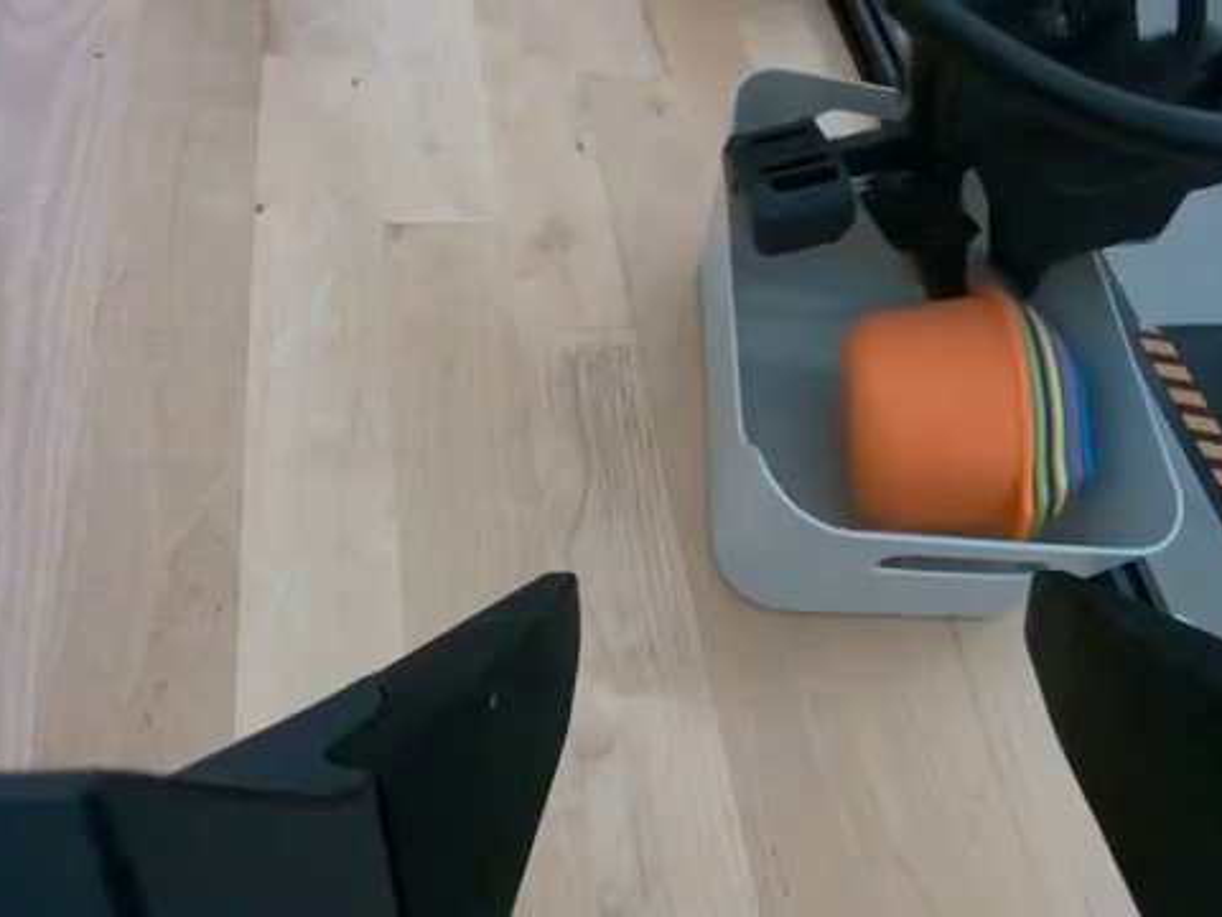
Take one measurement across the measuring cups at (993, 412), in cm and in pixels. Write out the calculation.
Actual size ≈ 7.7 cm
Opposite edges: (843, 412), (1088, 412)
Size in pixels = 1088 − 843 = 245 px
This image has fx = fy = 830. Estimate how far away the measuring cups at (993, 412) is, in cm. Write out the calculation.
Distance from the camera = focal length × actual size / size in pixels = 830 × 7.7 / 245 = 26.1 cm
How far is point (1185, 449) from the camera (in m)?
1.552
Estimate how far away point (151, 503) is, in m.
0.255
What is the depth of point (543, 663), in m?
0.091
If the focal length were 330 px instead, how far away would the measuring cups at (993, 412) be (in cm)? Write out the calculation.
Distance from the camera = focal length × actual size / size in pixels = 330 × 7.7 / 245 = 10.4 cm
